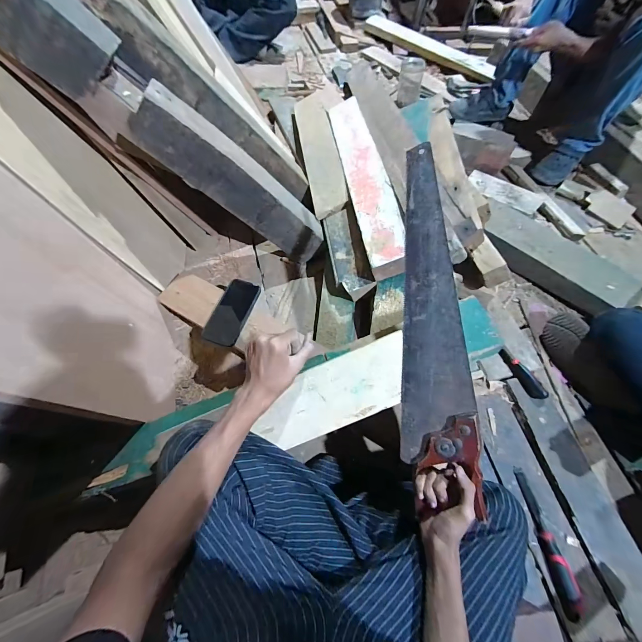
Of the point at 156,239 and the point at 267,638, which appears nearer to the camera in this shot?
the point at 267,638

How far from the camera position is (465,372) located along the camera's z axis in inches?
17.38

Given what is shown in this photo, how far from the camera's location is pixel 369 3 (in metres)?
1.430

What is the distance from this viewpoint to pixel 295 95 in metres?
1.249

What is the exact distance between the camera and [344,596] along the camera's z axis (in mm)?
409

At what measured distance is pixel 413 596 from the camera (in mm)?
422

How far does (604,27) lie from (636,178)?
50.4 centimetres

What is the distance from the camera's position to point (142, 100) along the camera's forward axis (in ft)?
1.786

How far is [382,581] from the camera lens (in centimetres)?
42.8

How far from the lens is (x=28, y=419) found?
655mm

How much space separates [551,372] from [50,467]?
1211 millimetres

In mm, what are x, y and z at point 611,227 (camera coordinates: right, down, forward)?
(960, -309, 999)

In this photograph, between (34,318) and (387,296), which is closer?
(34,318)

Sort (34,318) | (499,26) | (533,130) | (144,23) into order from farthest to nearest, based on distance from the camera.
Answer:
(533,130), (499,26), (144,23), (34,318)

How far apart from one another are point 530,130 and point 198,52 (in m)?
1.380

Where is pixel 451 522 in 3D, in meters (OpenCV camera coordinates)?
(0.179, 0.277, 0.414)

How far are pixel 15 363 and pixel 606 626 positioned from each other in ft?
3.470

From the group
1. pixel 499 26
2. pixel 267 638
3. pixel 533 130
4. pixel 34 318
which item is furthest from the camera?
pixel 533 130

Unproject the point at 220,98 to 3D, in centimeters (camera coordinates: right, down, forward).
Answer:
(-23.4, -51.9, 70.8)

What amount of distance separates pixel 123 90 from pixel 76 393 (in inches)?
20.85

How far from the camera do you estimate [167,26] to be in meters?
0.690

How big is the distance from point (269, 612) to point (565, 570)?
575mm
